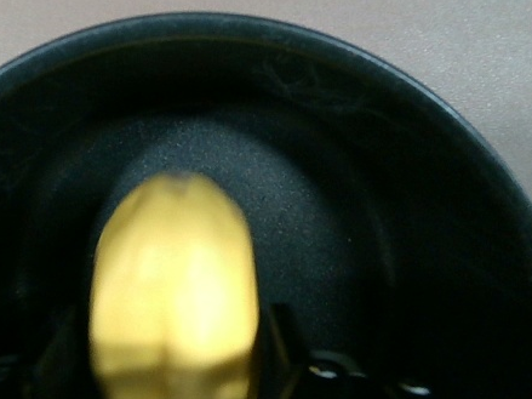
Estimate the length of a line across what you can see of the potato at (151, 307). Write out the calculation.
Actual size ≈ 4.8 cm
Endpoints: (90, 307), (258, 307)
Size in pixels = 258 - 90 = 168 px
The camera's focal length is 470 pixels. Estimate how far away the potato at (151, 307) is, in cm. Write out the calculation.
Depth = focal length * actual size / size in pixels = 470 * 4.8 / 168 = 13.4 cm
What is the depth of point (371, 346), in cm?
18.0
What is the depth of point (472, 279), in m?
0.132
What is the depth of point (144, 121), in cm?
18.3
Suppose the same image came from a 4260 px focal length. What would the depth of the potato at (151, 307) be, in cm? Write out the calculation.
Depth = focal length * actual size / size in pixels = 4260 * 4.8 / 168 = 121.7 cm
